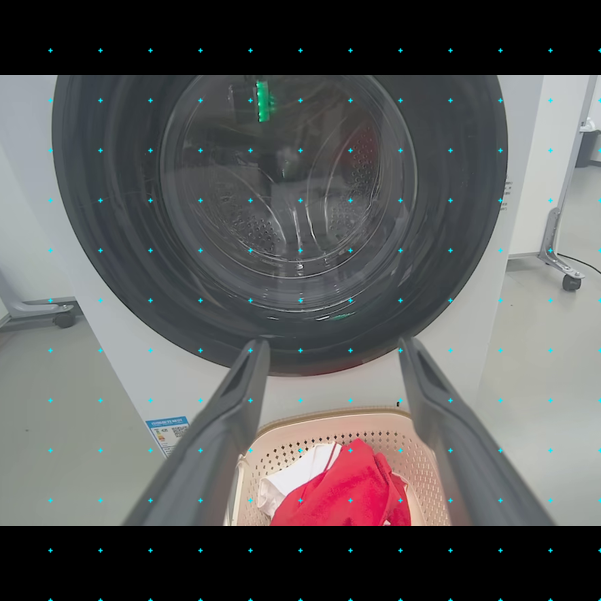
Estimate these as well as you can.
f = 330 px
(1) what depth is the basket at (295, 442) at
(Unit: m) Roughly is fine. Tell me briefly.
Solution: Roughly 0.50 m from the viewpoint.
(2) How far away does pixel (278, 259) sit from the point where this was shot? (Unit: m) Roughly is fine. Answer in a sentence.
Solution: Its depth is about 0.45 m.
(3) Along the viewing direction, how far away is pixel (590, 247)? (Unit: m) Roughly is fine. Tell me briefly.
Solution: Depth: 1.17 m.
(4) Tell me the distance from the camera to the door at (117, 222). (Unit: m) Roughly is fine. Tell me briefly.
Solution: 0.35 m.
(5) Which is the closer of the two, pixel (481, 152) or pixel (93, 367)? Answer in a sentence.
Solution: I'd say pixel (481, 152).
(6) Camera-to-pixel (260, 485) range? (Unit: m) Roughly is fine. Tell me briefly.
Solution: Maybe 0.48 m.
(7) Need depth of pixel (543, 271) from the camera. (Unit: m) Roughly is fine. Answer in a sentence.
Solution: That's 1.06 m.
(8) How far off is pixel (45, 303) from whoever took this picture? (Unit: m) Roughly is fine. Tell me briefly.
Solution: Looks like 1.10 m.
